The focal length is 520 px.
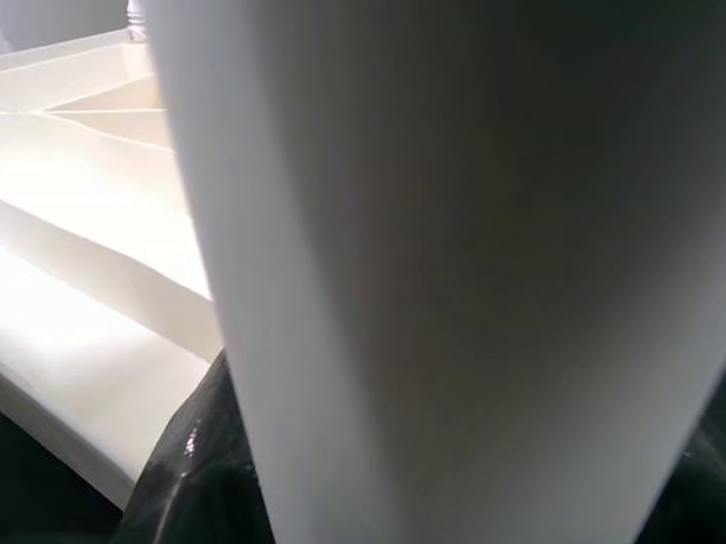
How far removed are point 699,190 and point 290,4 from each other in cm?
4.5

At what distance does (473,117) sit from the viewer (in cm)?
4.6

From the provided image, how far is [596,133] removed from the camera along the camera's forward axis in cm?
4.6

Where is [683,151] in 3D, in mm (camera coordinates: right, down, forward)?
(31, -12, 49)

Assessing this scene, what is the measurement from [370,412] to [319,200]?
0.083 feet

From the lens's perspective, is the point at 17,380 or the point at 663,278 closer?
the point at 663,278

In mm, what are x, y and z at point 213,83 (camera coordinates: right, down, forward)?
(-16, -21, 57)

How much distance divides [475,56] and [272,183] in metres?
0.03

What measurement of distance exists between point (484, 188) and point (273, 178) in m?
0.02

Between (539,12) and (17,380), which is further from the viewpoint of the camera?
(17,380)

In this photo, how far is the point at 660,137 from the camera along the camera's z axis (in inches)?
1.88

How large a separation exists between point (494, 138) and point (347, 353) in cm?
2.8

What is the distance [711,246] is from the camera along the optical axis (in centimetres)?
6.1

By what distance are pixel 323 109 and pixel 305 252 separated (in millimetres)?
16

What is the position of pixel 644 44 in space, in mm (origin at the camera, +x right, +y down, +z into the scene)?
(24, -20, 44)

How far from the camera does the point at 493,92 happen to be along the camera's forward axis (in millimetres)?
45

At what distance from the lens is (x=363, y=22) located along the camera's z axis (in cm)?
4.5

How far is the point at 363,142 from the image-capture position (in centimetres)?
5.0

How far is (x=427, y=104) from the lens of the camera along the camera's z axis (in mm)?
46

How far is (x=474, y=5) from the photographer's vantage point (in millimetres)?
43

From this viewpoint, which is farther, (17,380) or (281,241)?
(17,380)
